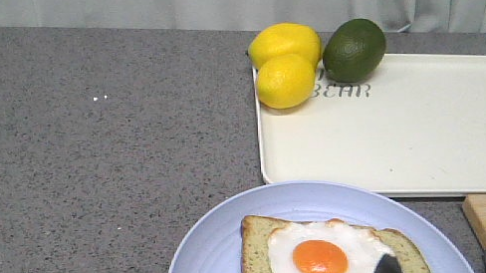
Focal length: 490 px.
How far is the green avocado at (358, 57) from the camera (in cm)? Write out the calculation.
Physical size ≈ 6.2 cm
Opposite edges: (334, 33), (372, 70)
Apparent size = √((372 − 334)² + (70 − 33)²) = 53 px
Depth = focal length × physical size ÷ apparent size = 490 × 6.2 ÷ 53 = 57.3 cm
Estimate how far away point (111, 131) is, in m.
0.518
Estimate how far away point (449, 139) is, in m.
0.530
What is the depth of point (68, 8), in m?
0.665
